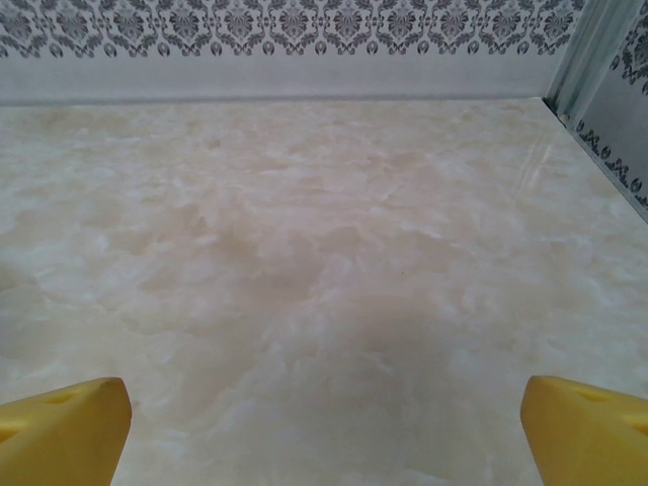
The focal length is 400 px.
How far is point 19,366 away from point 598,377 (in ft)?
1.135

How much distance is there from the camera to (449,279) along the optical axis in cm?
28.4

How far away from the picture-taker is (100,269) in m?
0.286

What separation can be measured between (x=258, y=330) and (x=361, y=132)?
24.8 centimetres

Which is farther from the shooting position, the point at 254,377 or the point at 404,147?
the point at 404,147

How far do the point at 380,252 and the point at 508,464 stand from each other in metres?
0.155

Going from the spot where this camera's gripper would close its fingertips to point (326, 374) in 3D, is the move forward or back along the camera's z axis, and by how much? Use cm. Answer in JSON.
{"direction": "forward", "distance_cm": 14.2}

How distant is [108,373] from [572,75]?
0.565 m

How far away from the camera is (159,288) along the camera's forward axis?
0.906 feet

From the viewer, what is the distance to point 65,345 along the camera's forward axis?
0.245m

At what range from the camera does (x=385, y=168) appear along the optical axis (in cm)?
37.2

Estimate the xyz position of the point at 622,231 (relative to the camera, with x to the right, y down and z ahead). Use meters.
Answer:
(0.241, -0.013, 0.319)

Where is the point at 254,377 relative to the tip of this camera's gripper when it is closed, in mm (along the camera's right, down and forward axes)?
(-41, 41, 140)

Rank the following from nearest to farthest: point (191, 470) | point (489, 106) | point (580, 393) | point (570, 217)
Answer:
1. point (580, 393)
2. point (191, 470)
3. point (570, 217)
4. point (489, 106)

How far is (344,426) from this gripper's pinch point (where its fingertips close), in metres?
0.136

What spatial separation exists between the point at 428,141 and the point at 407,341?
0.764 feet

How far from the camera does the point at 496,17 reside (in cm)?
44.3

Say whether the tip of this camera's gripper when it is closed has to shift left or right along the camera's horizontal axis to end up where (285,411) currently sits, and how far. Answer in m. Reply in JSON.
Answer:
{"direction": "left", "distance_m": 0.022}

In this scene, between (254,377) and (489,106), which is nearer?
(254,377)

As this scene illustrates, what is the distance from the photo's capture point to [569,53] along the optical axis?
1.536 feet

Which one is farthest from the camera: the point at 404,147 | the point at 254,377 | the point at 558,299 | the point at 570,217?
the point at 404,147

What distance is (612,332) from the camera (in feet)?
0.839

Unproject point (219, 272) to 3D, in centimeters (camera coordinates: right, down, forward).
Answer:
(-7.5, 1.8, 28.6)

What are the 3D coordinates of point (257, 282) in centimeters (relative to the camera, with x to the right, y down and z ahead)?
(-4.7, 2.5, 28.0)

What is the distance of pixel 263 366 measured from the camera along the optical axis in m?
0.238

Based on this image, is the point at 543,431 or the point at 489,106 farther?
the point at 489,106

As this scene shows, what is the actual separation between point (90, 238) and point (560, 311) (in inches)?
13.64
